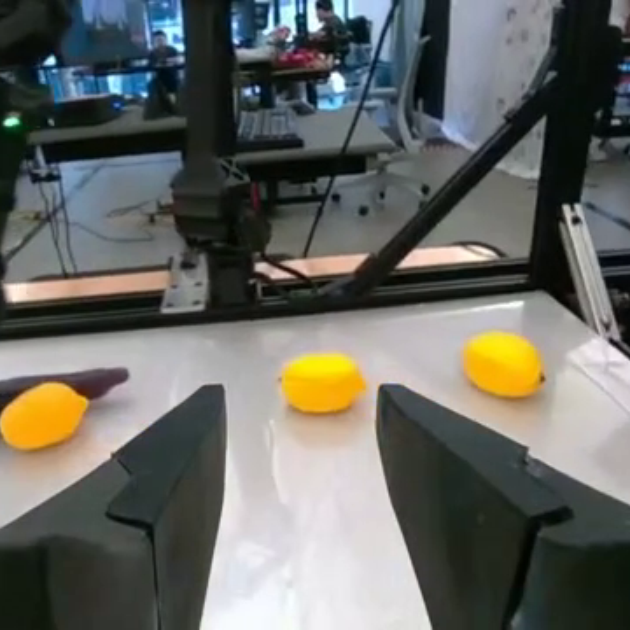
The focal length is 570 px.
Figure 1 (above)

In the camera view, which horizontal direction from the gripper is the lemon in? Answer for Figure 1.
Right

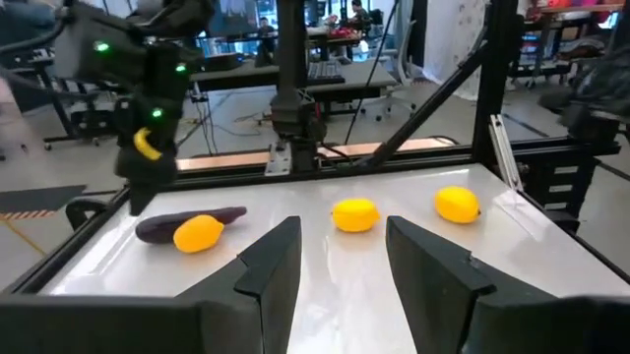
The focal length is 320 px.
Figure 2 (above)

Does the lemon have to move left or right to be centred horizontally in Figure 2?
Left

